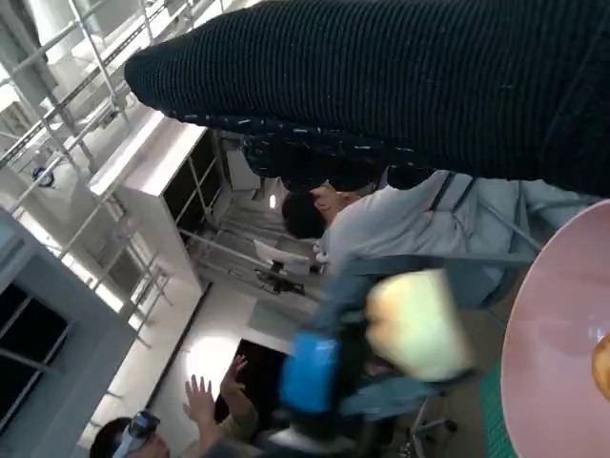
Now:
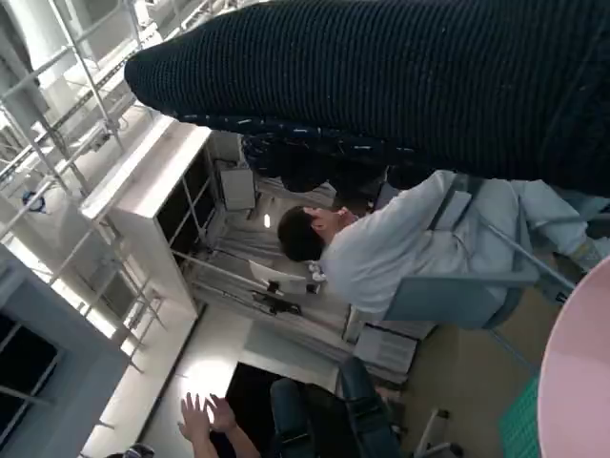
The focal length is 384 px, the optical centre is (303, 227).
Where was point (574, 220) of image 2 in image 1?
[573, 204]
